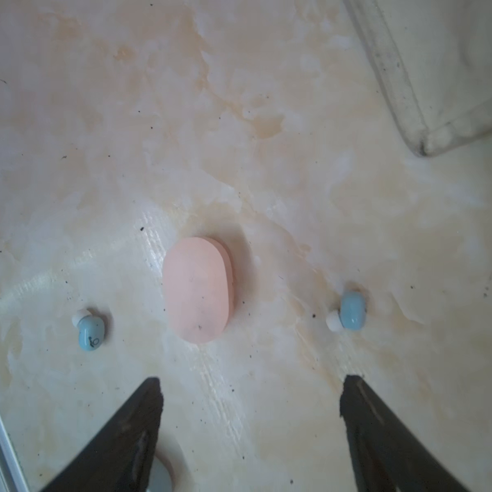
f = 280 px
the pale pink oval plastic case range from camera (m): 0.164
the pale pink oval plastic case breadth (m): 0.043
